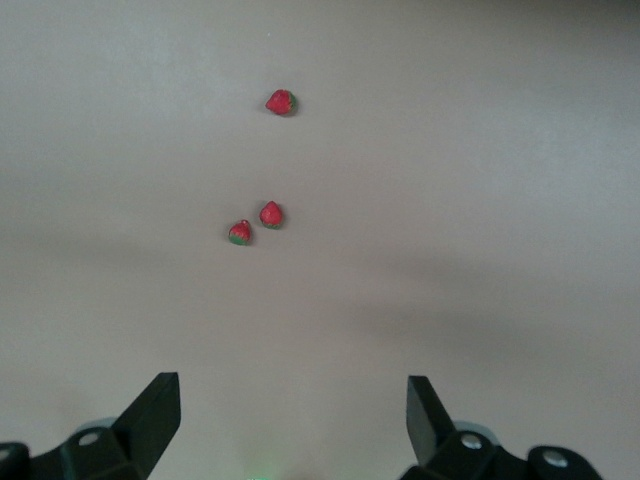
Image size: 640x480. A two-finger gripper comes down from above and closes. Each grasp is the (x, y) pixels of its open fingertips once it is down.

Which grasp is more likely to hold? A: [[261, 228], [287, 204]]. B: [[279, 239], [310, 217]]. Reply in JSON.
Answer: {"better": "A", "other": "misses"}

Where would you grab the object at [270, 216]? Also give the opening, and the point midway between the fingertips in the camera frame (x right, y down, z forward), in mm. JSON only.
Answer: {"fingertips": [[257, 203], [287, 226]], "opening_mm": 53, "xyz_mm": [-72, -38, 561]}

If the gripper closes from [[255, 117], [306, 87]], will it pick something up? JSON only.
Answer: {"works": true}

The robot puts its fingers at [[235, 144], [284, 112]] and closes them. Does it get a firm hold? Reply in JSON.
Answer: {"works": false, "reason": "finger_hits_object"}

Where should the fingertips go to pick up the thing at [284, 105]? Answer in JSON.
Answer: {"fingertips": [[266, 117], [295, 87]]}

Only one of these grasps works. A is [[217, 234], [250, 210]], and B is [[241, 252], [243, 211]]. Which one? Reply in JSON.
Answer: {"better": "B", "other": "slips"}

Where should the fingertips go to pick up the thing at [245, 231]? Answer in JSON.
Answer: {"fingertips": [[229, 220], [254, 244]]}

